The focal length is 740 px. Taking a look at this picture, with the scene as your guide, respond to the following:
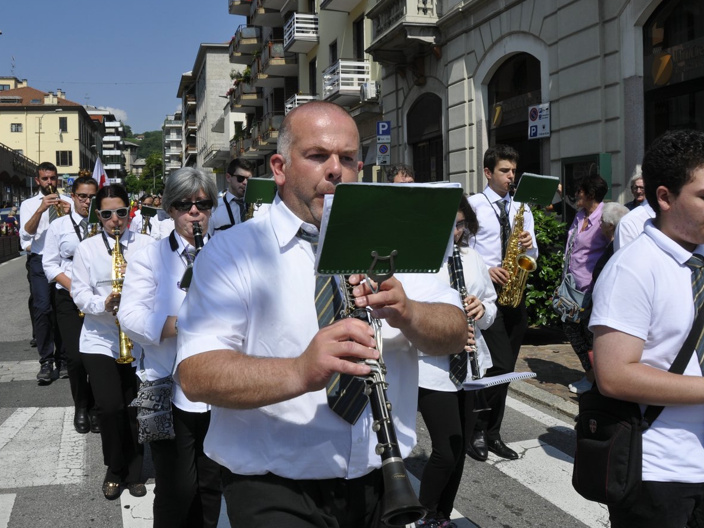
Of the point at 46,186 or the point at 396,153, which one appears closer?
the point at 46,186

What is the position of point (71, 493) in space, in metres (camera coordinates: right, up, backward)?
(-1.84, -1.51, -4.84)

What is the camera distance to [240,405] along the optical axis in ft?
6.51

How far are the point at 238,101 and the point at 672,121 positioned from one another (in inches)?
1434

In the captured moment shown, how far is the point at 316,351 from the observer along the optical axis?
1.85 metres

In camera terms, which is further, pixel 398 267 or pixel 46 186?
pixel 46 186

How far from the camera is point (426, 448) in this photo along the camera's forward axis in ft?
18.7

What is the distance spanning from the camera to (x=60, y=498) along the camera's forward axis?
4.76m

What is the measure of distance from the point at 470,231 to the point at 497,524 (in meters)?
1.77

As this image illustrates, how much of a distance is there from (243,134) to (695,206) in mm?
44439

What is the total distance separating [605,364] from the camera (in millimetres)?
2450

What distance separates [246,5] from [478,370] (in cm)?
4523

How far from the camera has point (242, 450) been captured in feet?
7.13

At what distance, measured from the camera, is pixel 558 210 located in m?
13.6

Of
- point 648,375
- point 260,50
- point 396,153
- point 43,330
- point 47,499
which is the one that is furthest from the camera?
point 260,50

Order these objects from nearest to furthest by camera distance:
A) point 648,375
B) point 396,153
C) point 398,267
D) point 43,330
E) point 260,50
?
point 398,267, point 648,375, point 43,330, point 396,153, point 260,50

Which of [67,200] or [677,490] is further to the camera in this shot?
[67,200]

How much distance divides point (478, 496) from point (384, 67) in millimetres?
19035

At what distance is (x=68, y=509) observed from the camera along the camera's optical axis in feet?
15.0

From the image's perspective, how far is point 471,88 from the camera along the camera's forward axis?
1697cm

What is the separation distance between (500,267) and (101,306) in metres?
2.96

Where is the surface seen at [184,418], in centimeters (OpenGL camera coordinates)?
(-82, -75, -360)

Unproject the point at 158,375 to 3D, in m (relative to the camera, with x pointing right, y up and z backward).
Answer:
(-0.99, -0.57, -3.77)
